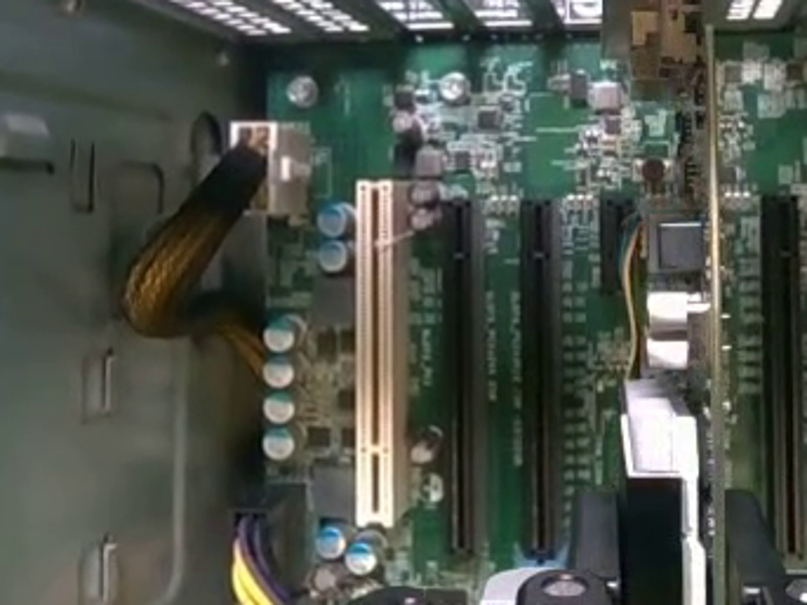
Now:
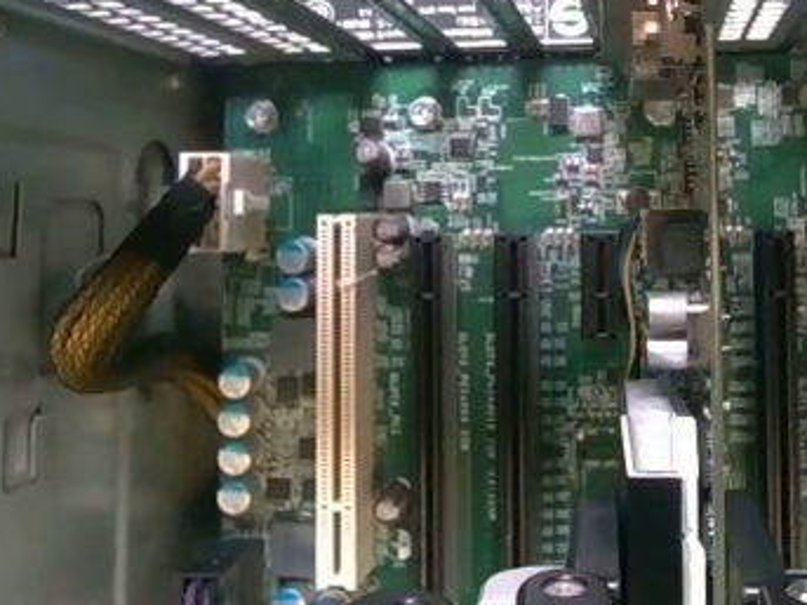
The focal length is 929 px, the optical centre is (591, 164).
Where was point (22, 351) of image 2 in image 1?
[97, 297]
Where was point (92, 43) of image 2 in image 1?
[156, 20]
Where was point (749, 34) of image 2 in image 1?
[756, 12]
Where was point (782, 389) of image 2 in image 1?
[786, 344]
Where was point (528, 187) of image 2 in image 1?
[550, 157]
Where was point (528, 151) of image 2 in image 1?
[550, 124]
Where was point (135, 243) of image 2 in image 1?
[198, 201]
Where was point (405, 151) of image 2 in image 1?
[436, 123]
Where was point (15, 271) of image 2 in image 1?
[91, 225]
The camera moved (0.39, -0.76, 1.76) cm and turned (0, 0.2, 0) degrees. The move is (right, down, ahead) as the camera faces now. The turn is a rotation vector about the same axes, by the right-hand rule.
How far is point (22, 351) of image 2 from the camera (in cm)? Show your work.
In image 1: (97, 297)
Lens distortion: small
With the camera's turn undone = (97, 297) rotated by (0, -0.2, 0) degrees = (93, 297)
Parallax in x = 93 - 22 = 71 px
Pixels from centre = 93 - 591 = -498 px
Depth = (focal length × move right - pixels from centre × move ahead) / parallax = (929 × 0.39 - (-498) × 1.76) / 71 = (362.31 - (-876.48)) / 71 = 1238.79 / 71 = 17.4 cm
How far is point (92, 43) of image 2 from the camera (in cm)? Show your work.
In image 1: (156, 20)
Lens distortion: small
With the camera's turn undone = (156, 20) rotated by (0, -0.2, 0) degrees = (152, 20)
Parallax in x = 152 - 92 = 60 px
Pixels from centre = 152 - 591 = -439 px
Depth = (focal length × move right - pixels from centre × move ahead) / parallax = (929 × 0.39 - (-439) × 1.76) / 60 = (362.31 - (-772.64)) / 60 = 1134.95 / 60 = 18.9 cm
